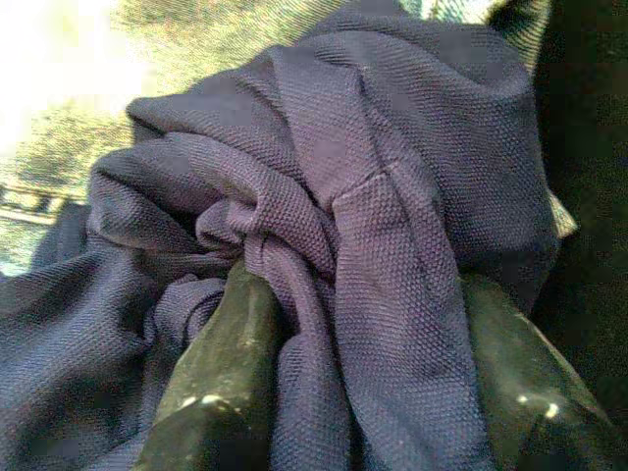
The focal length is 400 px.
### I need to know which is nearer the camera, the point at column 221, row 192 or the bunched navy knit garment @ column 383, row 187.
The bunched navy knit garment @ column 383, row 187

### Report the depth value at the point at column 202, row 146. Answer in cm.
Roughly 8.5 cm

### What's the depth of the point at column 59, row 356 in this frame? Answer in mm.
Roughly 82 mm

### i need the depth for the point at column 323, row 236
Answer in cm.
Roughly 7.3 cm

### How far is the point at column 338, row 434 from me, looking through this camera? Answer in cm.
Roughly 6.1 cm

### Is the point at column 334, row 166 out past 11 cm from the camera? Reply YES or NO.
NO

